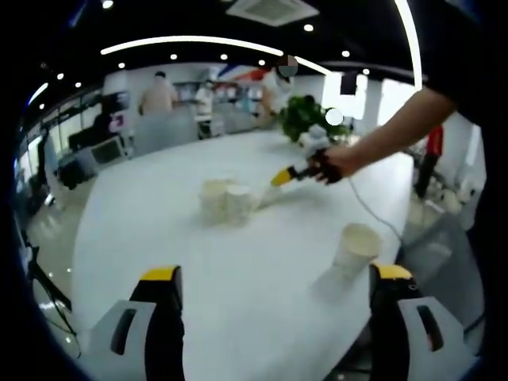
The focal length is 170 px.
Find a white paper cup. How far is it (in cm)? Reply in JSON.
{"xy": [239, 196], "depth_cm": 33.2}
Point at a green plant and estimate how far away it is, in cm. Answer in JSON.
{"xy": [302, 113], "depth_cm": 70.5}
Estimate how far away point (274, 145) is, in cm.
100.1
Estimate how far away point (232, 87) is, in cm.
445.2
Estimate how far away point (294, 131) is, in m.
0.787
